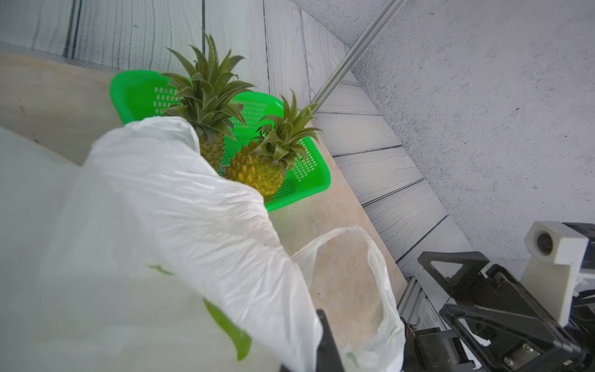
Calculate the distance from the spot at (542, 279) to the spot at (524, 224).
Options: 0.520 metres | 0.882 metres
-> 0.520 metres
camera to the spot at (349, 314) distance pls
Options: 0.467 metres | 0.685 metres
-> 0.467 metres
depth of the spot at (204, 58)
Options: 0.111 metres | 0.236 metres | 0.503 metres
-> 0.236 metres
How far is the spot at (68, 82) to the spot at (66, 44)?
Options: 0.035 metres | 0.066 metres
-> 0.066 metres
